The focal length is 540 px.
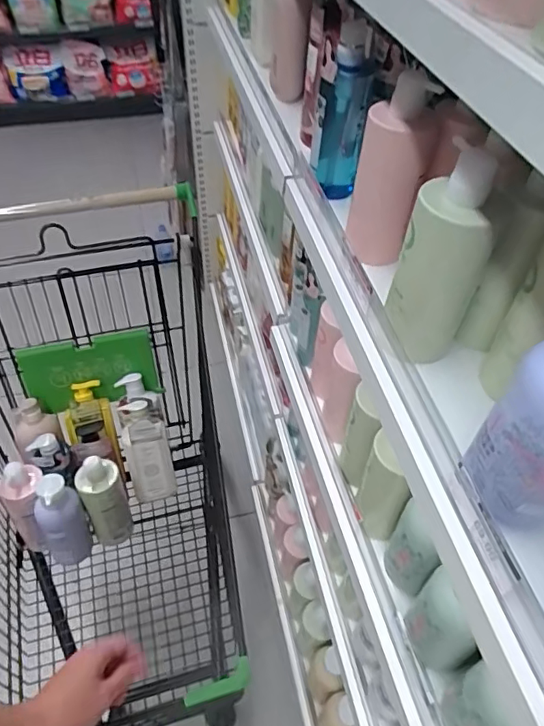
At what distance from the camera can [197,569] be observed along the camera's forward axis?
101.6 cm

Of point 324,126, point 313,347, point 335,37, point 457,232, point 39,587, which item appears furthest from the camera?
point 39,587

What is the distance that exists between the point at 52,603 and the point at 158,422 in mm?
371

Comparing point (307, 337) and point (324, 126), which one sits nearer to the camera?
point (324, 126)

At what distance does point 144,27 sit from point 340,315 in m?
2.340

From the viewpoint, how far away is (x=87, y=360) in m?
1.048

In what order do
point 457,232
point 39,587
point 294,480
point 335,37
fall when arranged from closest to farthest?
point 457,232, point 335,37, point 39,587, point 294,480

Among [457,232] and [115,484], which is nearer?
[457,232]

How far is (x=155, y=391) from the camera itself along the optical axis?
1.086 meters

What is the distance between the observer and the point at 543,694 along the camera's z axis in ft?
1.317

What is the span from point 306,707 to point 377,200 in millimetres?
1074

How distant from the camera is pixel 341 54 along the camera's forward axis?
0.646 m

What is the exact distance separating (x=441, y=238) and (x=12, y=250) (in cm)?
81.9

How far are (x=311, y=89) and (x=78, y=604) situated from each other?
966mm

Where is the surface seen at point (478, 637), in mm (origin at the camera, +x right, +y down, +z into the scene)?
(202, 270, 533)

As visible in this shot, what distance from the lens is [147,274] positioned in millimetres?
1011

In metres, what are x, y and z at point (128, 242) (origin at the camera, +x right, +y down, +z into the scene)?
(-0.260, -0.219, 0.967)

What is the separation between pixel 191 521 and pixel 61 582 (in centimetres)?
25.9

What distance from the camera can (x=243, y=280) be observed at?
1.527 m

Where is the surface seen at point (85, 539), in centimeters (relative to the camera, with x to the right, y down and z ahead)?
(-35.8, 33.8, 102.3)

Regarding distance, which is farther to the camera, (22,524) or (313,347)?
(22,524)

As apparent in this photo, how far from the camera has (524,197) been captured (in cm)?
46.8

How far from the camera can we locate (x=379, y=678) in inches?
33.36
